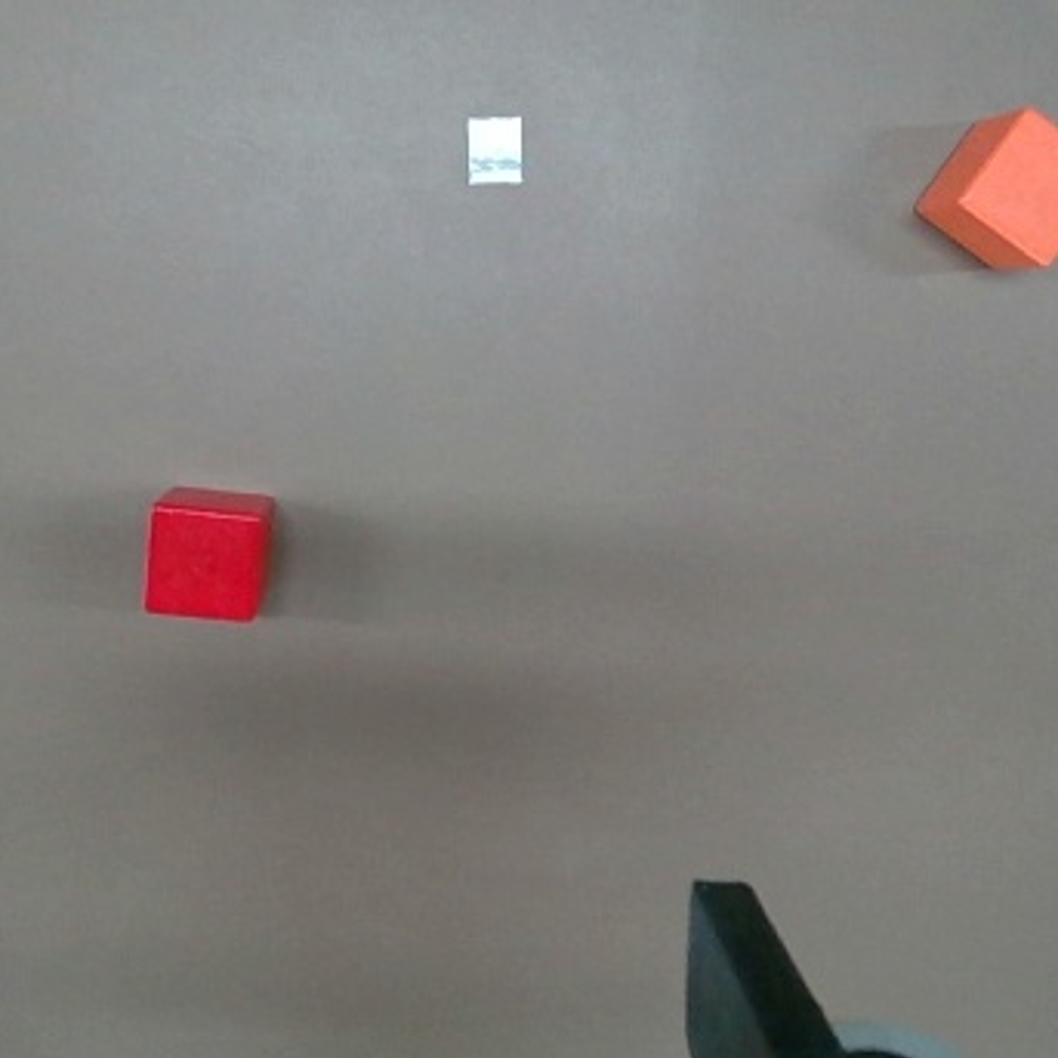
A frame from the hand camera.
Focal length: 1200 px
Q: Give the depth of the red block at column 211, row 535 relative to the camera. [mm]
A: 524 mm
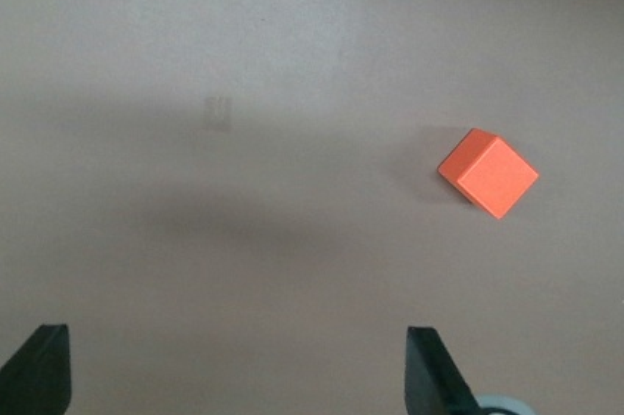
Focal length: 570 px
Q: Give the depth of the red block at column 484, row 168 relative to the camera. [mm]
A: 452 mm
